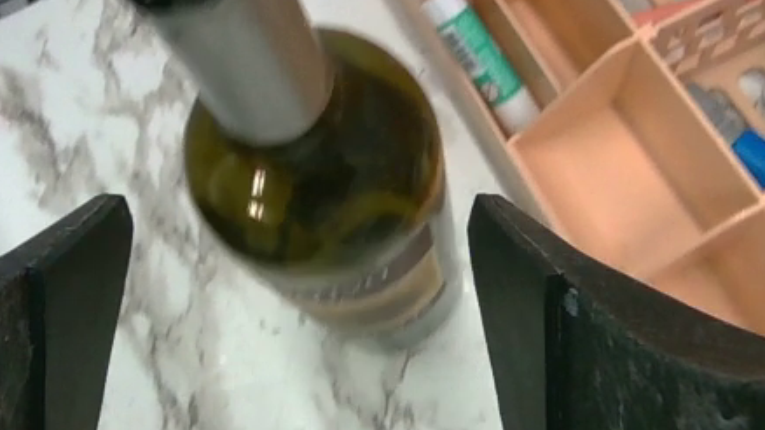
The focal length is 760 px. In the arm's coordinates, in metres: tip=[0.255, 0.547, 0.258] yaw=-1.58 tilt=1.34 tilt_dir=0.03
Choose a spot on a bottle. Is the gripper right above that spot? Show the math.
Bottle: at (318, 165)
Going straight down, the gripper lands at: (355, 294)
Offset right in the image ≈ -0.002 m
Offset up in the image ≈ 0.021 m
Image right, in the arm's axes = (cos(yaw), sin(yaw)) = (cos(-1.58), sin(-1.58)) = (-0.009, -1.000)
Image up, in the arm's axes = (-sin(yaw), cos(yaw)) = (1.000, -0.009)
Move = offset right × image right + offset up × image up = -0.002 × (-0.009, -1.000) + 0.021 × (1.000, -0.009) = (0.021, 0.002) m
Target = tip + move = (0.255, 0.547) + (0.021, 0.002) = (0.276, 0.549) m
Length of the move = √(0.021² + 0.002²) = 0.021 m
Lined up (within 0.02 m)? 0.021 ≥ 0.02, so no
